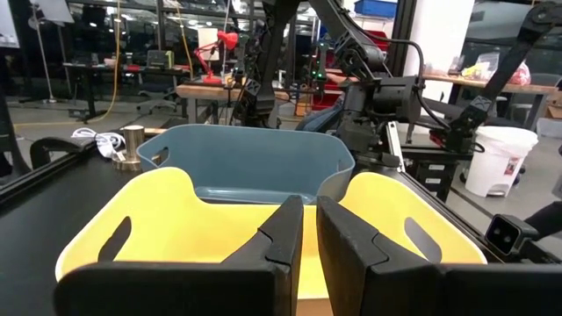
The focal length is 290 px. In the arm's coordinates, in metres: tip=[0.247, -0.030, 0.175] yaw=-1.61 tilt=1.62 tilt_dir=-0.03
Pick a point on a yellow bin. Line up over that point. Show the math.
Yellow bin: at (164, 210)
Going straight down, the gripper lands: below the image
Gap right in the image ≈ -0.142 m
Gap up in the image ≈ 0.192 m
Image right, in the arm's axes = (cos(yaw), sin(yaw)) = (cos(-1.61), sin(-1.61)) = (-0.039, -0.999)
Image up, in the arm's axes = (-sin(yaw), cos(yaw)) = (0.999, -0.039)
Move = gap right × image right + gap up × image up = -0.142 × (-0.039, -0.999) + 0.192 × (0.999, -0.039) = (0.197, 0.134) m
Target = tip + move = (0.247, -0.030) + (0.197, 0.134) = (0.444, 0.104) m
Distance to move = √(0.197² + 0.134²) = 0.238 m
Lined up to begin with (within 0.02 m)? 0.238 ≥ 0.02, so no
